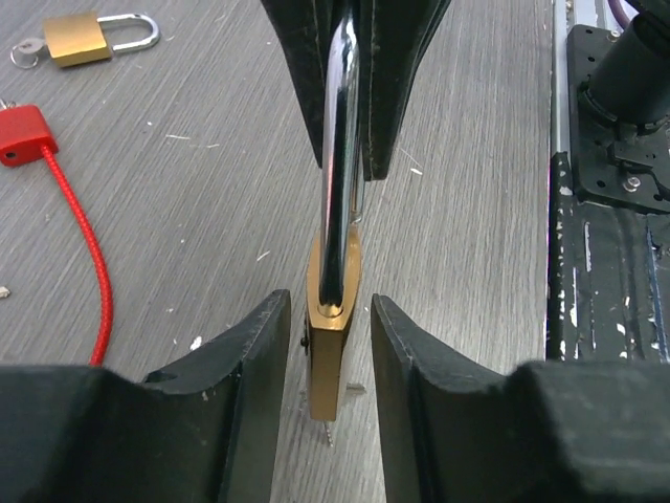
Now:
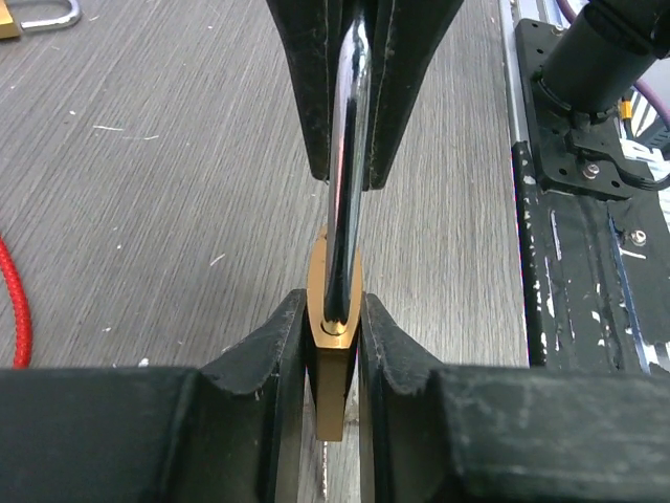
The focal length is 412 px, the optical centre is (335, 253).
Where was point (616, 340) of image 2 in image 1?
[640, 353]
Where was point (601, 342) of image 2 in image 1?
[623, 354]
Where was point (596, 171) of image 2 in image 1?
[636, 184]
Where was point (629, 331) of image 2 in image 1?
[655, 346]
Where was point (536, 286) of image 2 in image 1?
[561, 296]
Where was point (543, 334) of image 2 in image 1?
[563, 342]
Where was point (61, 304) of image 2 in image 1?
[135, 286]
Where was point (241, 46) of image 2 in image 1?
hidden
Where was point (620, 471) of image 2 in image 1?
on the gripper
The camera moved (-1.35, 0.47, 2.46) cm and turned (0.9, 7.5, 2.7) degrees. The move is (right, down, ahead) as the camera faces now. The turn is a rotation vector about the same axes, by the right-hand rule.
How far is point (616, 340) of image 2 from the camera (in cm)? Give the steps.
Same point in image 1: (640, 353)
Lens distortion: small
With the camera's turn undone = (640, 353) rotated by (-0.9, -7.5, -2.7) degrees = (568, 339)
Shift in x = 568 - 616 = -48 px
Pixels from centre = 568 - 335 = 233 px
Depth = (focal length · move right - pixels from centre · move ahead) / shift = (412 · (-1.35) - 233 · 2.46) / (-48) = (-556.2 - 573.18) / (-48) = -1129.38 / (-48) = 23.5 cm
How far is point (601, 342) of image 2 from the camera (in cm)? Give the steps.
Same point in image 1: (623, 354)
Lens distortion: small
With the camera's turn undone = (623, 354) rotated by (-0.9, -7.5, -2.7) degrees = (554, 341)
Shift in x = 554 - 601 = -47 px
Pixels from centre = 554 - 335 = 219 px
Depth = (focal length · move right - pixels from centre · move ahead) / shift = (412 · (-1.35) - 219 · 2.46) / (-47) = (-556.2 - 538.74) / (-47) = -1094.94 / (-47) = 23.3 cm
